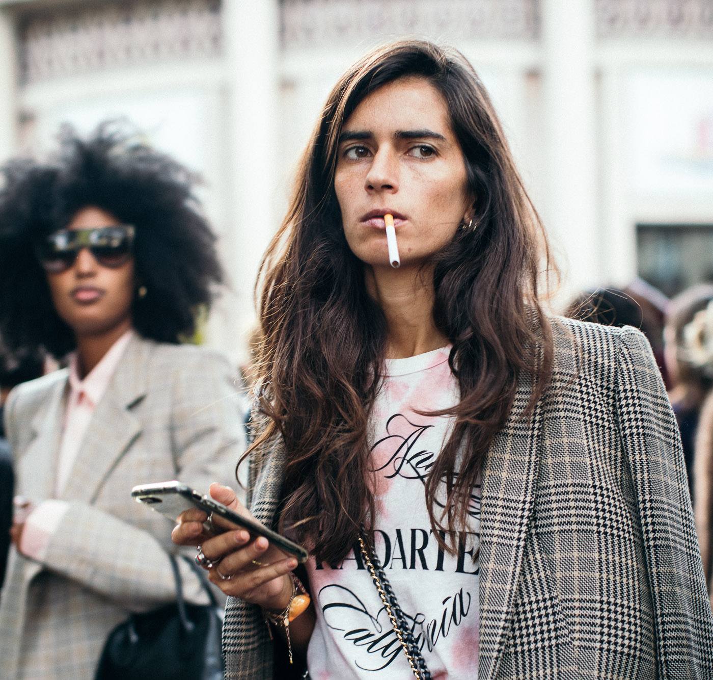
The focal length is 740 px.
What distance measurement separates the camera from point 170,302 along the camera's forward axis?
9.91 feet

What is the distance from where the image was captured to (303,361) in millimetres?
1882

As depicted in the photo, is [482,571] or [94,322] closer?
[482,571]

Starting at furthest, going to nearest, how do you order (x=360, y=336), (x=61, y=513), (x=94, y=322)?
(x=94, y=322) → (x=61, y=513) → (x=360, y=336)

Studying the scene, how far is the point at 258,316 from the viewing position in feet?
6.89

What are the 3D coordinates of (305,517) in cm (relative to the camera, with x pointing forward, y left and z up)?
(173, 12, -41)

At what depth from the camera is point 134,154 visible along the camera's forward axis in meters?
3.29

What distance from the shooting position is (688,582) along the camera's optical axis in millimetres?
1507

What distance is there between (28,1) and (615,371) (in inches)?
791

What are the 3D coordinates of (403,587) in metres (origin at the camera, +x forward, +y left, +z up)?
(1.61, -0.10, -0.54)

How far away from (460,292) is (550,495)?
20.2 inches

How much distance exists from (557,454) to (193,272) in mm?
2057

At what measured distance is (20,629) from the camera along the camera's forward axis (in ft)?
8.14

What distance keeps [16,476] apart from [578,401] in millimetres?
2193

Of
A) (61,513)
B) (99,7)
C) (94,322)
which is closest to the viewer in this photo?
(61,513)

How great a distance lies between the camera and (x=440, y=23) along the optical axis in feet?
51.8

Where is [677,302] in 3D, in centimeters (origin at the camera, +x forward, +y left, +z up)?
(410, -177, 21)

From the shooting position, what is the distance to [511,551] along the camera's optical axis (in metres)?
1.50

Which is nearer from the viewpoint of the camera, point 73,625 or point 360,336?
point 360,336

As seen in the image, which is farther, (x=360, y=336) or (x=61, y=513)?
(x=61, y=513)

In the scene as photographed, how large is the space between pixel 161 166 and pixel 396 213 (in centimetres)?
192

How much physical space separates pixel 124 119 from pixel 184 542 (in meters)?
2.49

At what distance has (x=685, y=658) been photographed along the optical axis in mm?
1467
